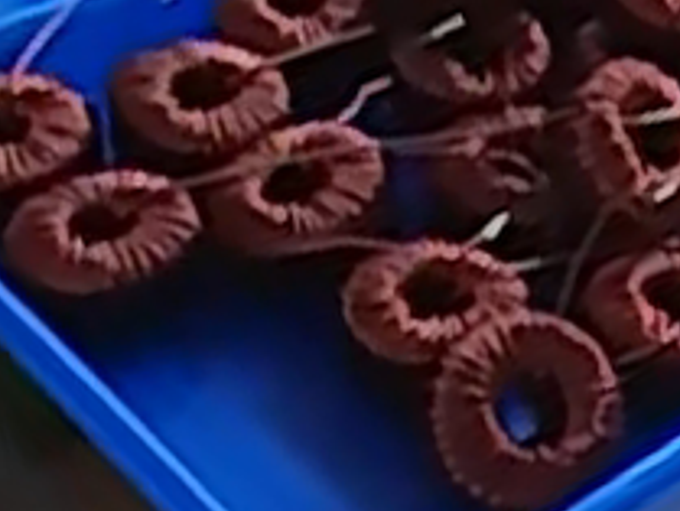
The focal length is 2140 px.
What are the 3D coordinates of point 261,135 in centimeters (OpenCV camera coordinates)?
(-2.2, -3.4, 60.8)

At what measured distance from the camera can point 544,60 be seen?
642 millimetres

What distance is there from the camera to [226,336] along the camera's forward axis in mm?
578

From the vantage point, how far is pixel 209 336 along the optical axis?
578 mm

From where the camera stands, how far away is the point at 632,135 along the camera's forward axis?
0.578 metres

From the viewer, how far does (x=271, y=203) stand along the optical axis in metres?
0.592

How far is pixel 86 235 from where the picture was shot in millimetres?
587

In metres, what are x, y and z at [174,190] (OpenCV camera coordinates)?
(-0.044, -0.018, 0.587)

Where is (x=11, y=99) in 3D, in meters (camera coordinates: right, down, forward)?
(-0.093, -0.045, 0.627)

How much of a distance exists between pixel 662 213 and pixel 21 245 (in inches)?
6.57

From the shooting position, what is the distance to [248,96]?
631 millimetres

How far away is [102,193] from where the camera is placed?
1.948 ft

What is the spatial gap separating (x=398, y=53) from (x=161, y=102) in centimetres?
6.9

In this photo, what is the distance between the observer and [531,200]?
58.2 cm
